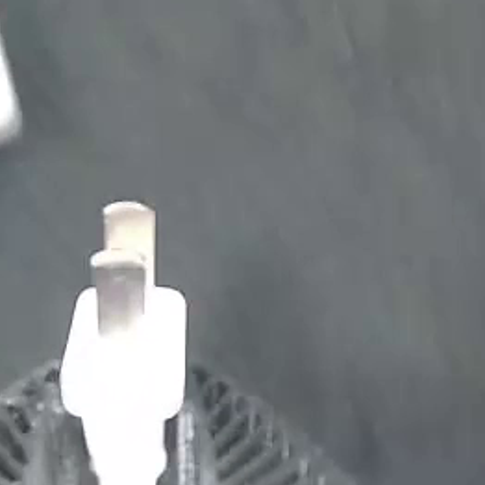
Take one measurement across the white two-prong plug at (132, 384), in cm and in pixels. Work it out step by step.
Real span ≈ 1.8 cm
Edges: (62, 368), (183, 396)
Span in the image = √((183 − 62)² + (396 − 368)²) = 124 px
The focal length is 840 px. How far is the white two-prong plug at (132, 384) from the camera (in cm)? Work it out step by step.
Depth = focal length × real span ÷ span in the image = 840 × 1.8 ÷ 124 = 12.2 cm
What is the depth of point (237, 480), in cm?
10.0
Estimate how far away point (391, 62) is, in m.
0.153
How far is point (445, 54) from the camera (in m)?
0.154
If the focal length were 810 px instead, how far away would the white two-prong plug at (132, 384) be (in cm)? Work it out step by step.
Depth = focal length × real span ÷ span in the image = 810 × 1.8 ÷ 124 = 11.8 cm
